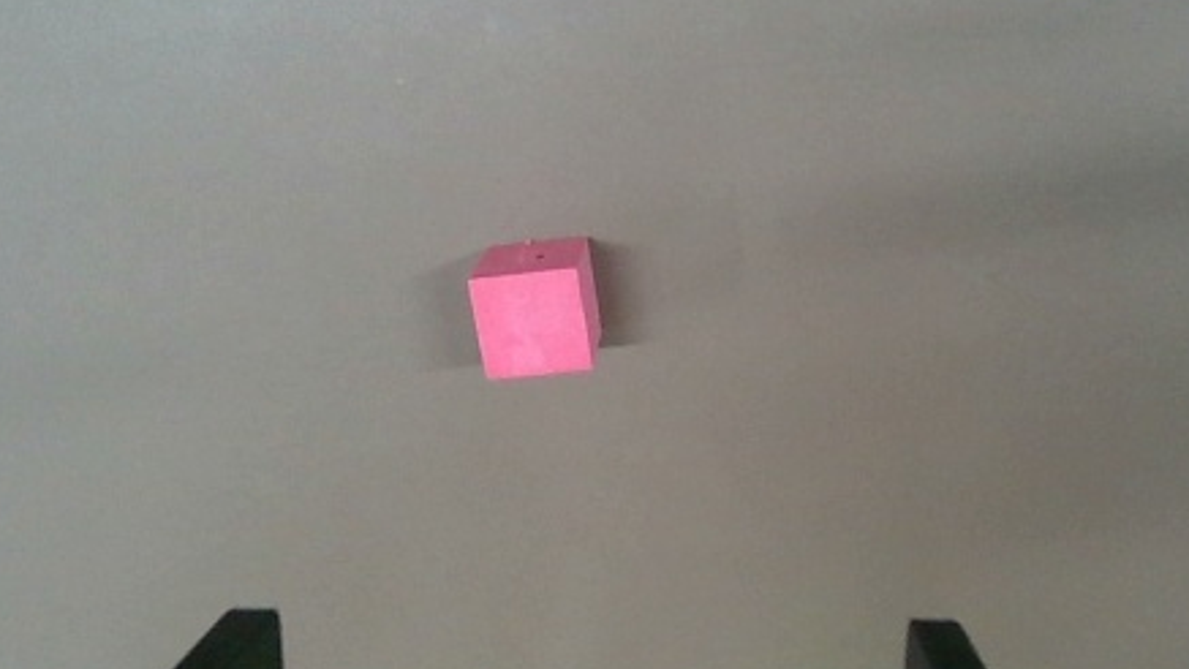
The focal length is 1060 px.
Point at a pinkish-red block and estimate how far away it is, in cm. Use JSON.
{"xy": [534, 297], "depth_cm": 56.5}
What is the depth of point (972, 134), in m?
0.59
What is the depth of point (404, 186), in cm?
60.8
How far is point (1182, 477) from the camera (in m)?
0.66
